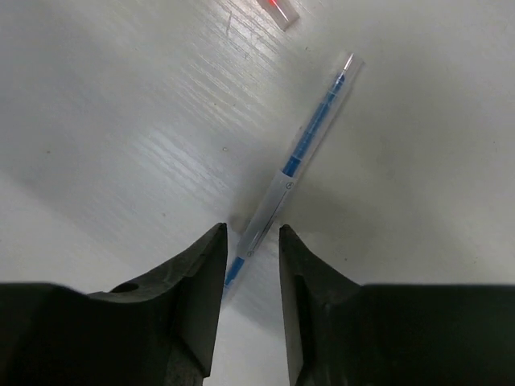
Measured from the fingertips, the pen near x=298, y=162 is 0.04 m away.
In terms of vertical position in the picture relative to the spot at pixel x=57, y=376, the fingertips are further up.
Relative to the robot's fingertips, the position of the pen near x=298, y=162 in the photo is higher.
